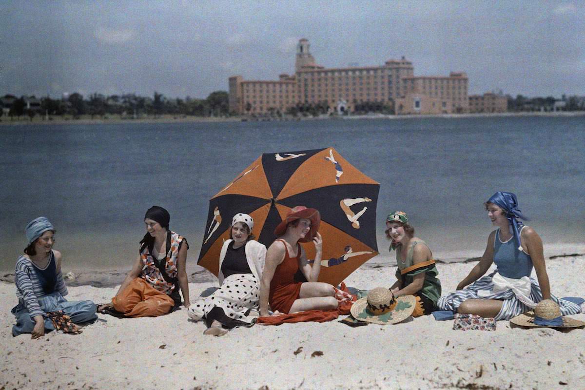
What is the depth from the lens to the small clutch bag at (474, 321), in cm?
510.2
